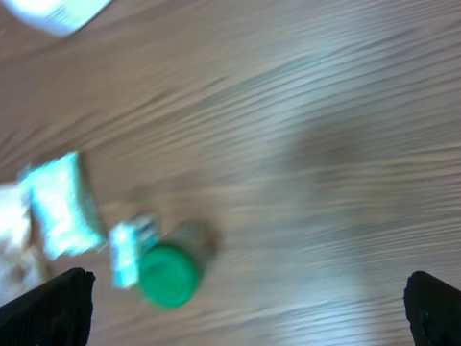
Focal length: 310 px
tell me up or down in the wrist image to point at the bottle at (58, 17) up
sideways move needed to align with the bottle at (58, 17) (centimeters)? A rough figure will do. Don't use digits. left twenty-three centimetres
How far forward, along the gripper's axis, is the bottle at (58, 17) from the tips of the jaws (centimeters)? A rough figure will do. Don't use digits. thirty-one centimetres
